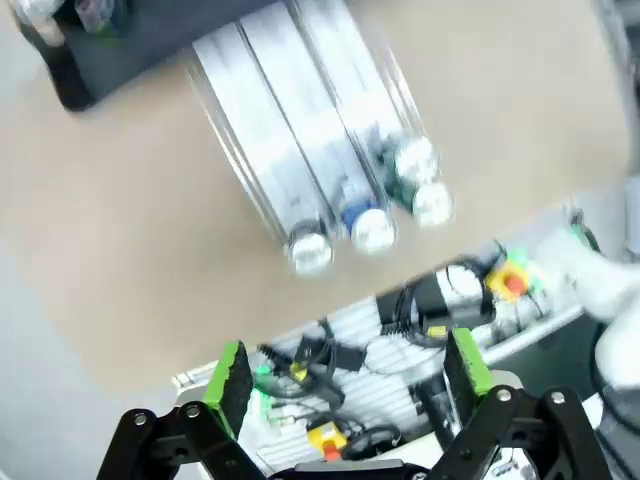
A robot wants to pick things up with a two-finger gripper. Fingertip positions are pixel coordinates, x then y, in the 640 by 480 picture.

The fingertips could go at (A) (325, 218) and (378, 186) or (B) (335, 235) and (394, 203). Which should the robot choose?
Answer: B

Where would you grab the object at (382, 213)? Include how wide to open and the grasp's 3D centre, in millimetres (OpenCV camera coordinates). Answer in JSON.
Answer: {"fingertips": [[342, 241], [392, 206]], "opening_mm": 70, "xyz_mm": [55, -24, 413]}

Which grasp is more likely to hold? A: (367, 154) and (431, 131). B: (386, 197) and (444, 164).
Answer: B

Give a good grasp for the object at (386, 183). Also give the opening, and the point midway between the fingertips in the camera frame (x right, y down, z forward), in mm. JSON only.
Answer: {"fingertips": [[392, 205], [446, 182]], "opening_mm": 71, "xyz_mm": [116, -59, 405]}

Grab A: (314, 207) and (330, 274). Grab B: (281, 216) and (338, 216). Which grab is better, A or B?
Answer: A

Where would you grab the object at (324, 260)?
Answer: [[281, 248], [338, 240]]

